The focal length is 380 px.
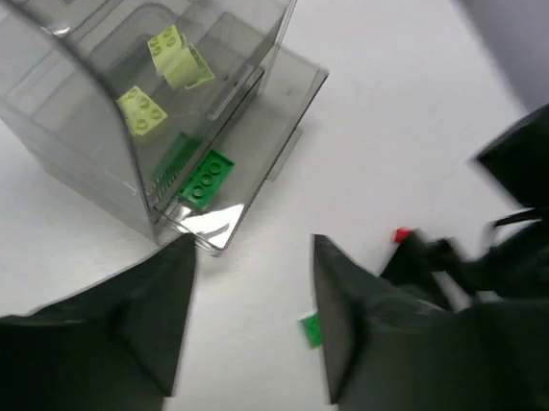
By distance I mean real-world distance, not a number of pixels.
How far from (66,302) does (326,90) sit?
52.4cm

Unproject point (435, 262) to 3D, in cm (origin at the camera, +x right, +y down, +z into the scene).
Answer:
(13.5, 4.8, 32.1)

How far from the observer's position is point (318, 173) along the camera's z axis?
1.667 ft

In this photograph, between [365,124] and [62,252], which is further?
[365,124]

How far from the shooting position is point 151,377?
90mm

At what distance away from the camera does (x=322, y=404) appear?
1.380 feet

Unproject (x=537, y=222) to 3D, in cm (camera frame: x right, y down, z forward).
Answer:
(19.8, 1.3, 28.5)

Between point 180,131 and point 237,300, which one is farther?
point 237,300

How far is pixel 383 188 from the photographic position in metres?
0.524

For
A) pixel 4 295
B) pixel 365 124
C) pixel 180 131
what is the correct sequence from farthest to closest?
pixel 365 124, pixel 4 295, pixel 180 131

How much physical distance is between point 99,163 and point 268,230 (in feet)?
0.763

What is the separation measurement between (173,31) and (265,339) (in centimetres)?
33.4

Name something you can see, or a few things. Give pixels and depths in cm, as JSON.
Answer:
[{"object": "green brick", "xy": [205, 179], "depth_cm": 40.0}]

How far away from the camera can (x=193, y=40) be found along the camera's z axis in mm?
343

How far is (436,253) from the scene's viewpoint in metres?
0.332

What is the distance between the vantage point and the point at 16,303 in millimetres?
379

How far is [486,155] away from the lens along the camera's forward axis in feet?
0.922

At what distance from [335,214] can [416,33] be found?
0.372 m
